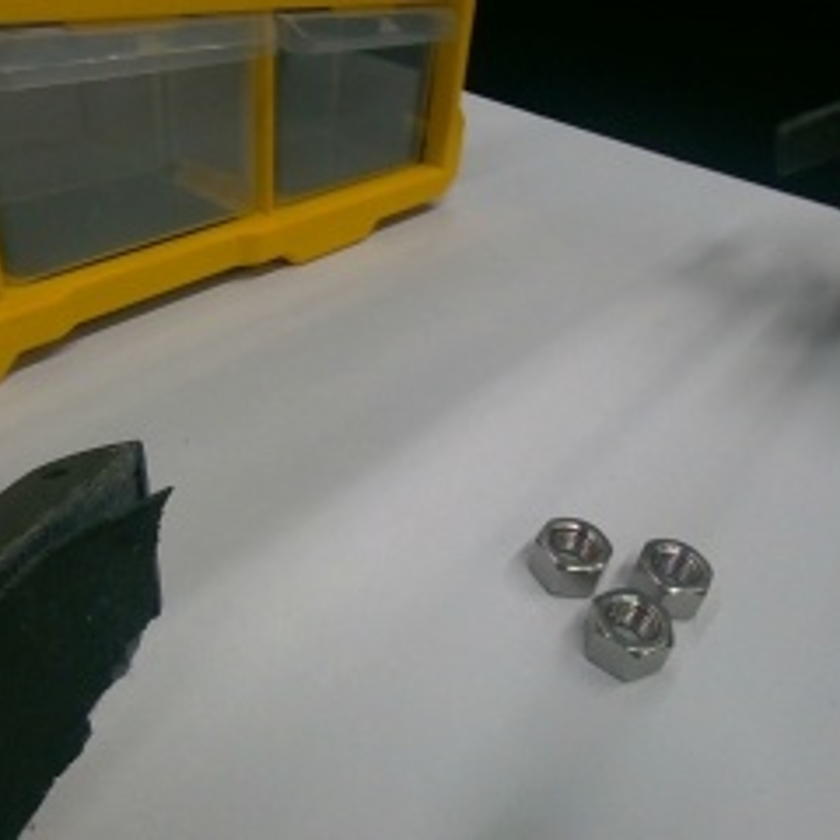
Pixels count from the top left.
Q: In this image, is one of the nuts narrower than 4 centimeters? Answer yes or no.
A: Yes.
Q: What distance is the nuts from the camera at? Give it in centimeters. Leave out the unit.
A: 19.6
